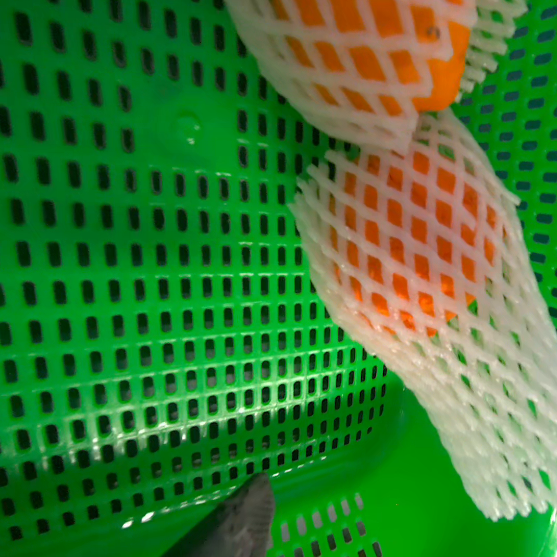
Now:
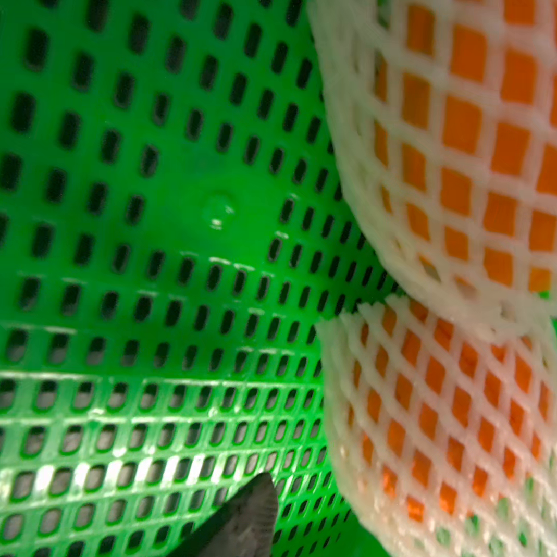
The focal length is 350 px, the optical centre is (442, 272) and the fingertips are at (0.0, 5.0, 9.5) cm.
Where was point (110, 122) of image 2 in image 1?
[88, 73]
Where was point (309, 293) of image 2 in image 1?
[284, 190]
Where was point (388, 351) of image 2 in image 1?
[354, 207]
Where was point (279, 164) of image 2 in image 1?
[223, 81]
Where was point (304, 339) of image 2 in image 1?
[292, 231]
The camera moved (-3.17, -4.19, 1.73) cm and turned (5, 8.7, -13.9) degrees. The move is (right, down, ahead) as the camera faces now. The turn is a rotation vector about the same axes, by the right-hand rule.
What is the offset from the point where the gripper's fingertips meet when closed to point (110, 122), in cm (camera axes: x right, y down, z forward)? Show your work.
Match in image 1: (88, 73)
Lens distortion: small
Without the rotation = (88, 73) rotated by (-5, -8.7, 13.9) degrees = (55, -11)
Parallax in y = -11 − 122 = -133 px
Pixels from centre = -11 − 272 = -283 px
Depth = (focal length × move down − pixels from centre × move ahead) ÷ parallax = (350 × (-4.19) − (-283) × 1.73) ÷ (-133) = (-1466.5 − (-489.59)) ÷ (-133) = -976.91 ÷ (-133) = 7.3 cm
Right of the camera ≈ -6.9 cm
Down from the camera ≈ -3.0 cm
From the fingertips = (right, down, depth) − fingertips = (-6.9, -3.0, 7.3) − (0.0, 5.0, 9.5) = (-6.9, -8.0, -2.2) cm
Would the fingertips close on that exact spot? no
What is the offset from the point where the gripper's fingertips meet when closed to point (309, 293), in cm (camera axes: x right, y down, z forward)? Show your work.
Match in image 1: (284, 190)
Lens distortion: small
Without the rotation = (284, 190) rotated by (-5, -8.7, 13.9) degrees = (243, 172)
Parallax in y = 172 − 293 = -121 px
Pixels from centre = 172 − 272 = -100 px
Depth = (focal length × move down − pixels from centre × move ahead) ÷ parallax = (350 × (-4.19) − (-100) × 1.73) ÷ (-121) = (-1466.5 − (-173)) ÷ (-121) = -1293.5 ÷ (-121) = 10.7 cm
Right of the camera = (x − centre x) × depth ÷ focal length = (309 − 442) × 10.7 ÷ 350 = -4.1 cm
Down from the camera = (y − centre y) × depth ÷ focal length = (293 − 272) × 10.7 ÷ 350 = 0.6 cm
From the fingertips = (right, down, depth) − fingertips = (-4.1, 0.6, 10.7) − (0.0, 5.0, 9.5) = (-4.1, -4.4, 1.2) cm
Would the fingertips close on that exact spot? no
